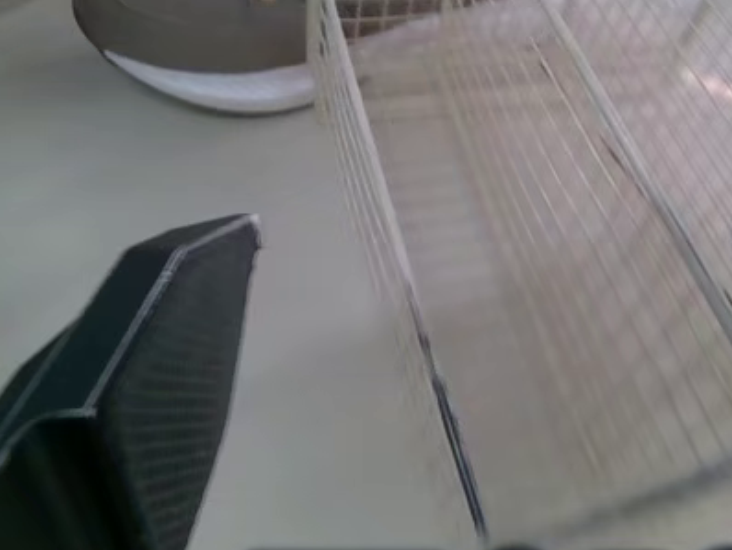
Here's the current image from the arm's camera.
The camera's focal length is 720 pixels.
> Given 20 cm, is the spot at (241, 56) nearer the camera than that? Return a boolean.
false
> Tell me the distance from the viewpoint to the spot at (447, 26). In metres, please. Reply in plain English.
The spot at (447, 26) sits 0.370 m from the camera.
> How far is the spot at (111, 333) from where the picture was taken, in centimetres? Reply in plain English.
From the lens, the spot at (111, 333) is about 6.9 cm away.
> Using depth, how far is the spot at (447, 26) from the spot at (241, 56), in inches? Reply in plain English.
The spot at (241, 56) lies at a distance from the spot at (447, 26) of about 4.3 in.
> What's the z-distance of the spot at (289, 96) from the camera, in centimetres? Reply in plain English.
In camera coordinates, the spot at (289, 96) has a depth of 36.5 cm.
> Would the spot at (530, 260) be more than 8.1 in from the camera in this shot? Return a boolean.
true
